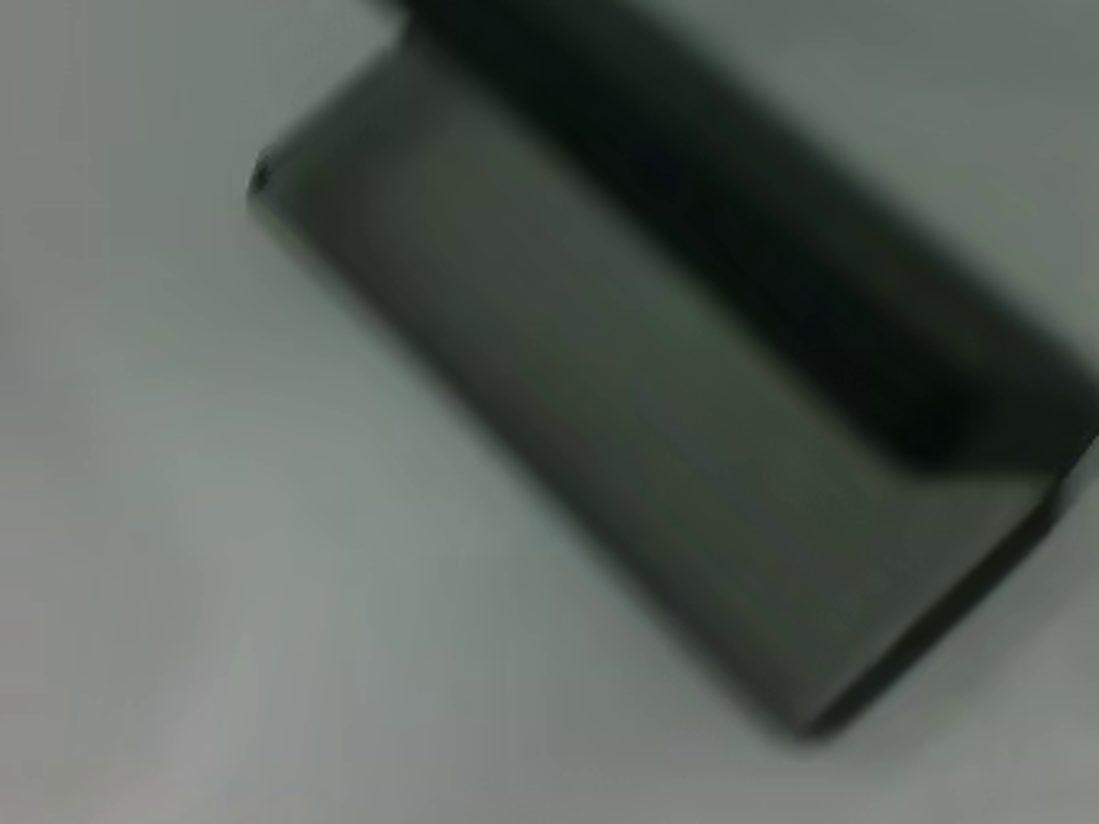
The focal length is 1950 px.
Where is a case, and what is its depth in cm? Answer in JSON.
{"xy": [670, 331], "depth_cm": 37.4}
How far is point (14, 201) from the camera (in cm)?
42.3
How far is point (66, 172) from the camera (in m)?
0.423
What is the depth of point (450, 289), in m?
0.389
